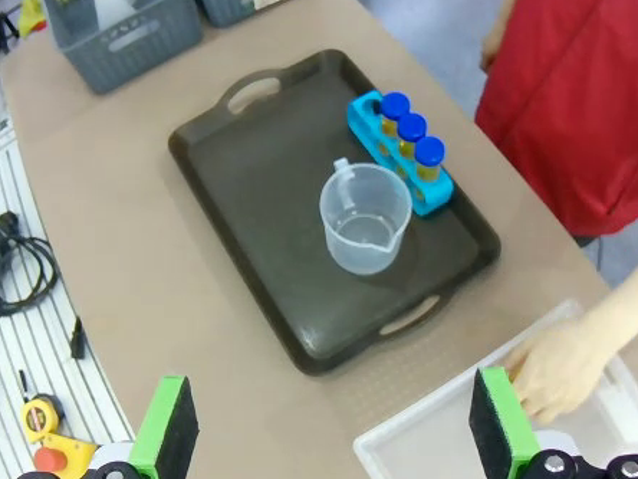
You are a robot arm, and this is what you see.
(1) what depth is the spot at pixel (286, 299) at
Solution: Its depth is about 625 mm.
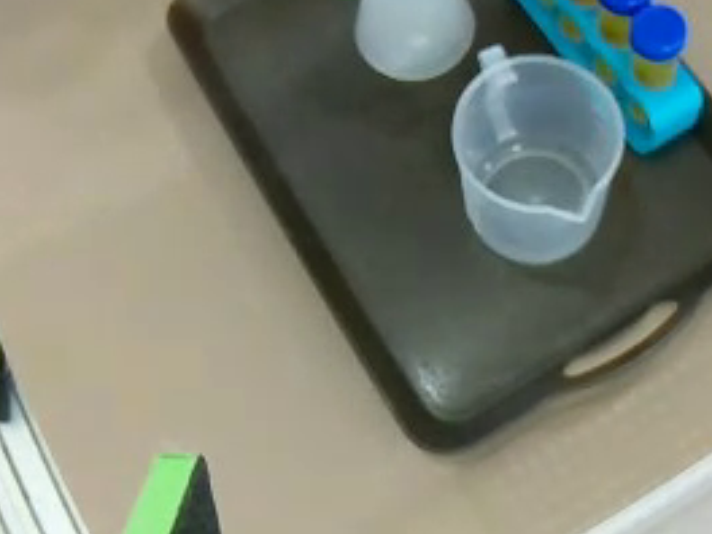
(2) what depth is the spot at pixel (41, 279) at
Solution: Its depth is about 682 mm.
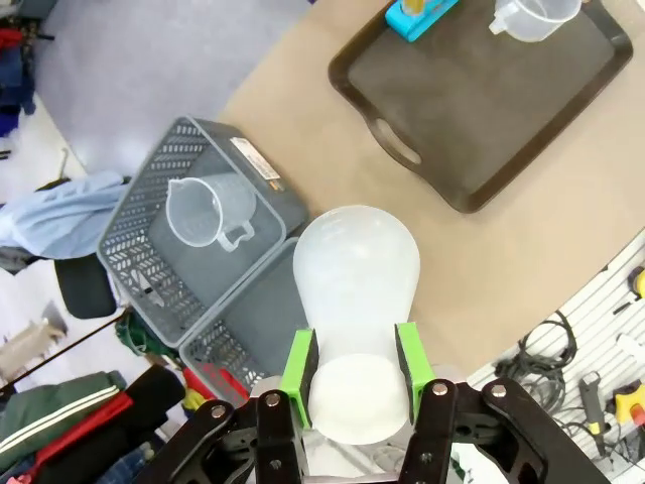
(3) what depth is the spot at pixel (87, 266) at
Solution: Its depth is about 1427 mm.
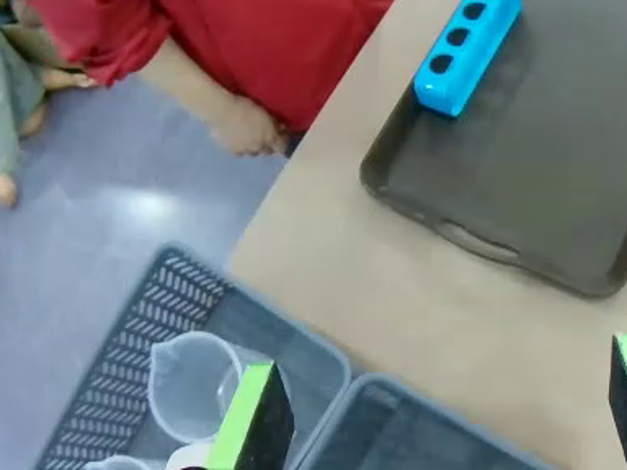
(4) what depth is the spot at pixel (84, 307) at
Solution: Its depth is about 1881 mm.
